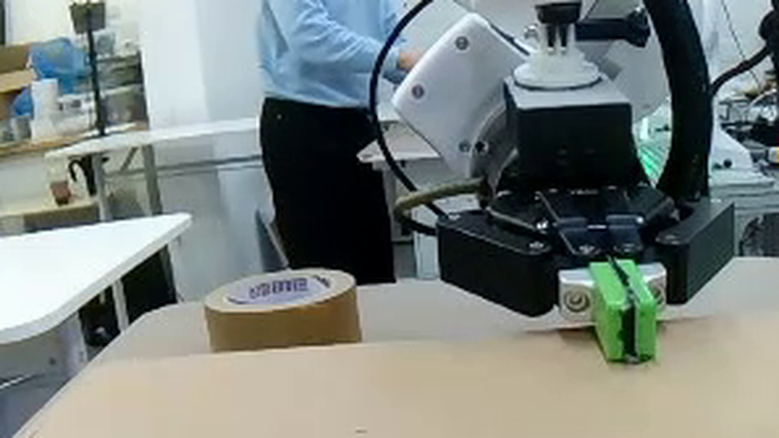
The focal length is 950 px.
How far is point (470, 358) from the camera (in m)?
0.325
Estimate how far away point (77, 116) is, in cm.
474.7
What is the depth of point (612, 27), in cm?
41.5
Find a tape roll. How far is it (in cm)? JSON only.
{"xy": [281, 313], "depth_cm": 61.0}
